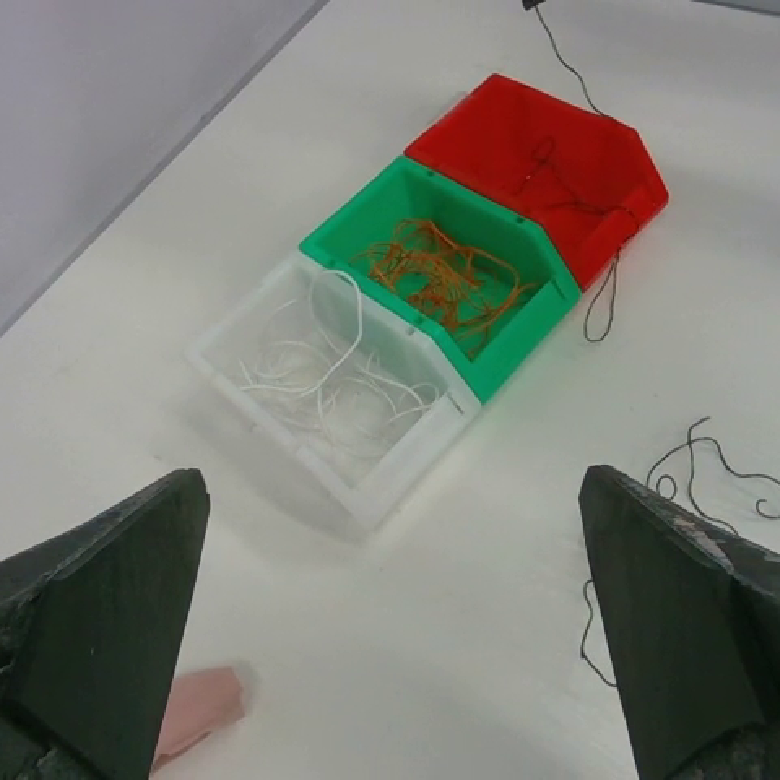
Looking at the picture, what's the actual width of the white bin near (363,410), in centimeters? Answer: I'd estimate 12.0 centimeters.
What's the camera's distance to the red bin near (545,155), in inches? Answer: 24.0 inches from the camera.
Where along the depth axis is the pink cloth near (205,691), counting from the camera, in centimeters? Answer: Its depth is about 42.5 centimeters.
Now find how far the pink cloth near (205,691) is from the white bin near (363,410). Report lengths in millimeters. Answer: About 223 millimeters, straight-line.
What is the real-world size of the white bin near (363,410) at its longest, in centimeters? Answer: My estimate is 18.4 centimeters.
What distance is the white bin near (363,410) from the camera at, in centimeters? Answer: Depth: 54.1 centimeters.
